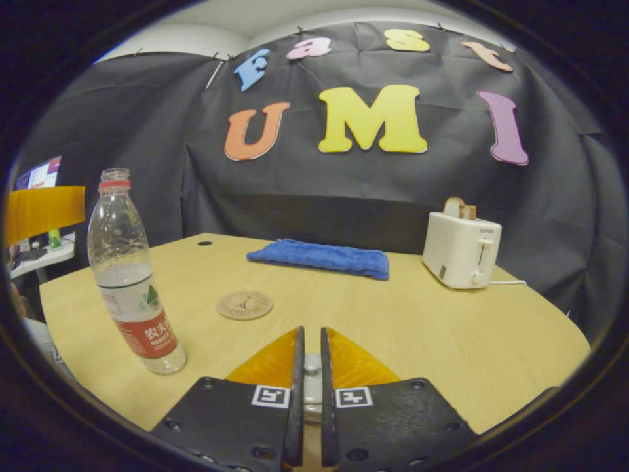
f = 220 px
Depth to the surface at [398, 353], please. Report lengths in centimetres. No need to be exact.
20 cm
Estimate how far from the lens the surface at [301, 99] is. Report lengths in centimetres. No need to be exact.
66 cm
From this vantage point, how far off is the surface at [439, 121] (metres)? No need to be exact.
0.46 m
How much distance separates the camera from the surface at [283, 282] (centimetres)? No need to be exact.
41 cm
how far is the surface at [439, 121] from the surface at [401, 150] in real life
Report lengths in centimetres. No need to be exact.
18 cm
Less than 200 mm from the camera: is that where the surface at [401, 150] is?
no
